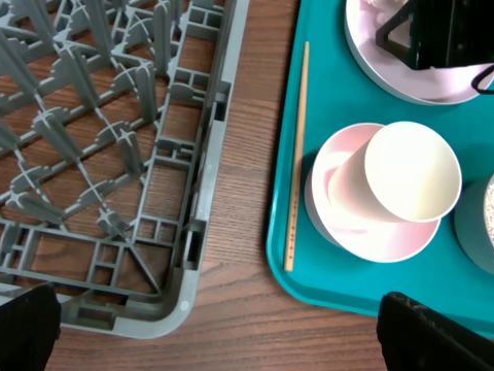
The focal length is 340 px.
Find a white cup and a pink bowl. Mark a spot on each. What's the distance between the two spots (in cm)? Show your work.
White cup: at (396, 183), depth ≈ 23.8 cm
Pink bowl: at (385, 242), depth ≈ 28.5 cm
Difference across the image ≈ 5.2 cm
Depth difference = 28.5 - 23.8 = 4.7 cm
Total distance = sqrt(difference across the image^2 + depth difference^2) = sqrt(5.2^2 + 4.7^2) = 7.0 cm
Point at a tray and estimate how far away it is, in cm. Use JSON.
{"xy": [492, 128], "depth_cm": 37.4}
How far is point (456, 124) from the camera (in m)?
0.367
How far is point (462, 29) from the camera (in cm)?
26.5
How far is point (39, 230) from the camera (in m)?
0.260
